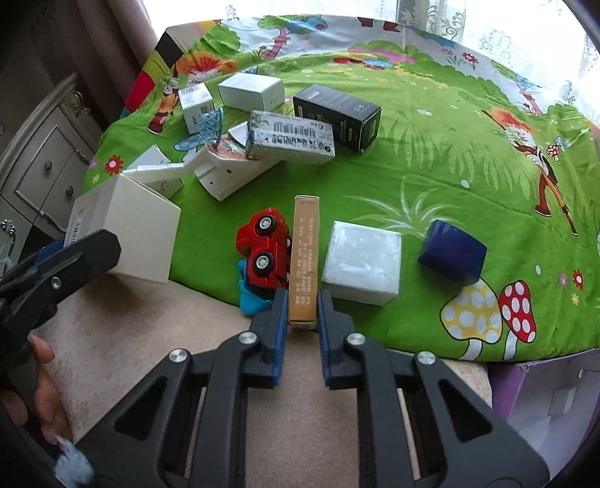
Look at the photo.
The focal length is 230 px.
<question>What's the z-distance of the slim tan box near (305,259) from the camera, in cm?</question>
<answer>12.6</answer>
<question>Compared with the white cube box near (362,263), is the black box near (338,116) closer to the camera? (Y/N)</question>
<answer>N</answer>
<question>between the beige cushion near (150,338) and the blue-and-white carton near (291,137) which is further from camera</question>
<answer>blue-and-white carton</answer>
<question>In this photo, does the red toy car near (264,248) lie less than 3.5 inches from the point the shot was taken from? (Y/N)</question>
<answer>N</answer>
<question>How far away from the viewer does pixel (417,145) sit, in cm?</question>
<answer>21.1</answer>
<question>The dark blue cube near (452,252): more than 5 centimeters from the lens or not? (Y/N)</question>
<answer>Y</answer>
